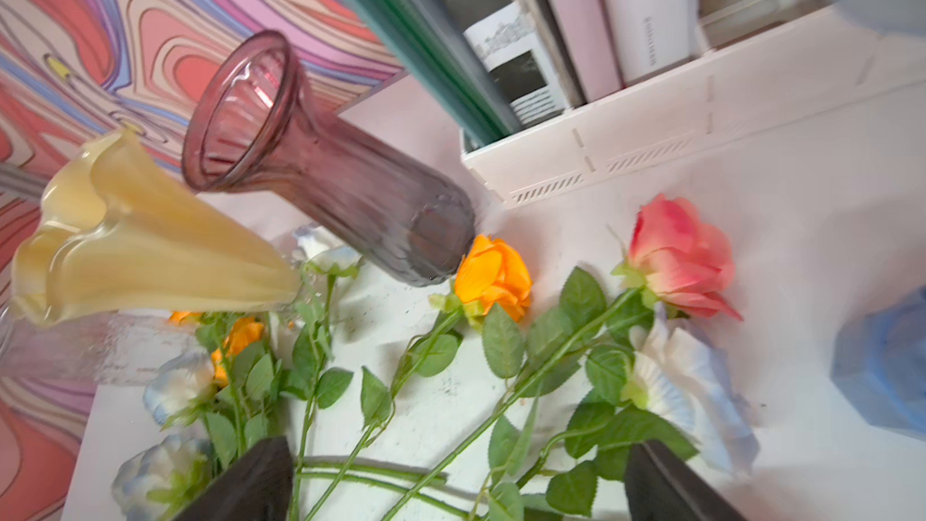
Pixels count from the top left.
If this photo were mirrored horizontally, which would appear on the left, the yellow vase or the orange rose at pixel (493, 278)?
The orange rose
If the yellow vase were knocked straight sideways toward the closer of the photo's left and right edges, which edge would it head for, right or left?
Left
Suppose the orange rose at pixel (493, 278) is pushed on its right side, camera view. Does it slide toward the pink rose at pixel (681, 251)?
No
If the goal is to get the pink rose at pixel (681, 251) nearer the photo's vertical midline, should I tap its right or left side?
Right
